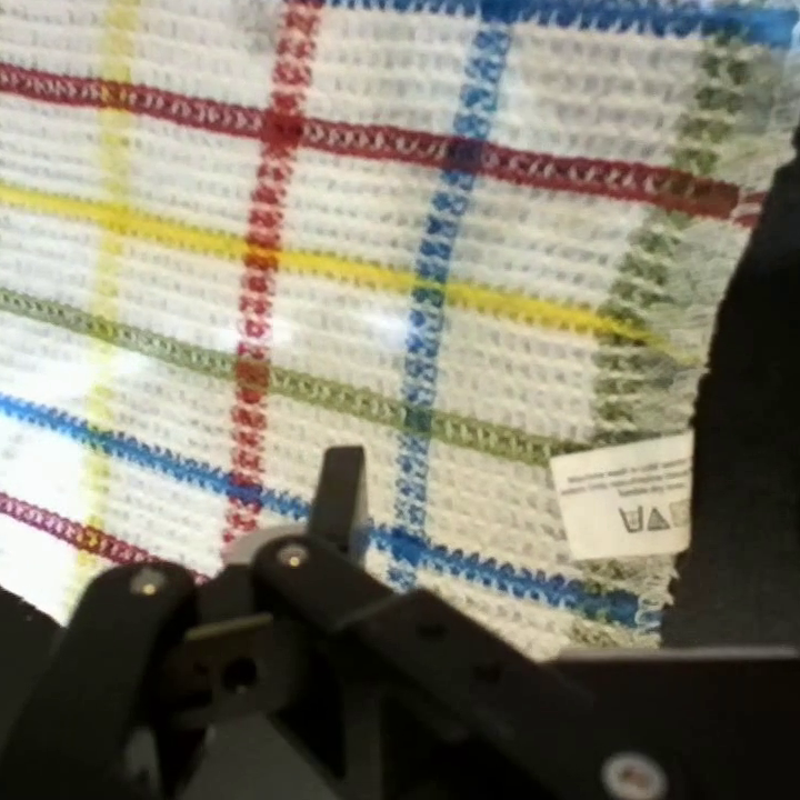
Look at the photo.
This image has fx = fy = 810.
[INFO] the small white tag at [623, 485]_width: 1 inch
[INFO] the small white tag at [623, 485] depth: 6 inches
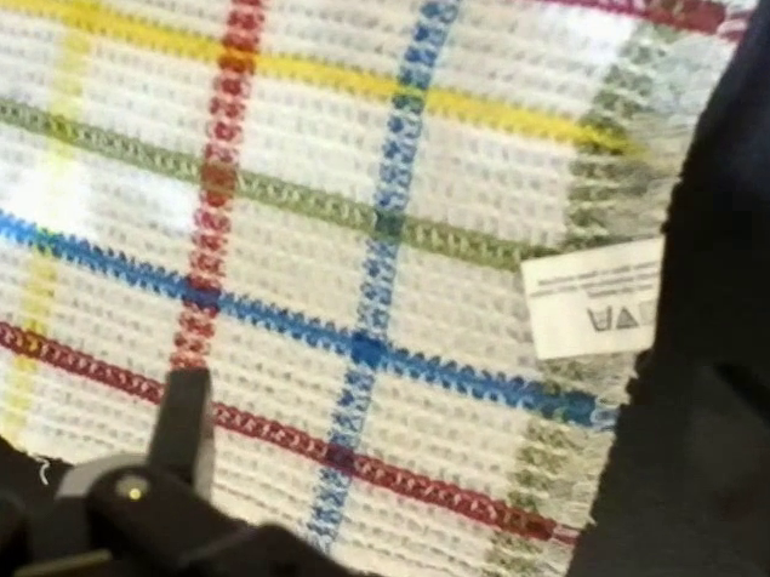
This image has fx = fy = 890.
[INFO] the towel at [89, 133] depth: 9 inches
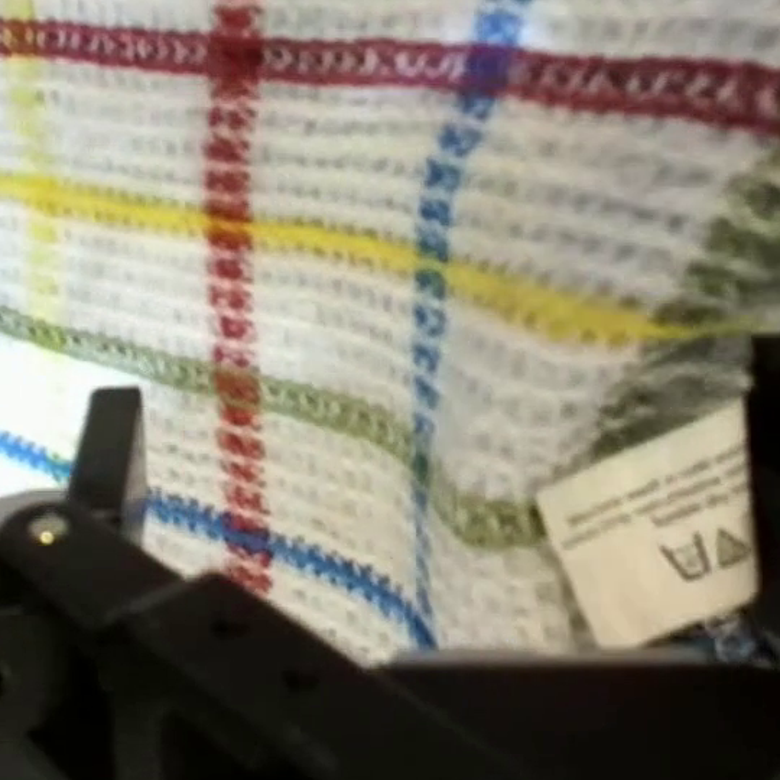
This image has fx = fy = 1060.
[INFO] the small white tag at [644, 516] depth: 5 inches
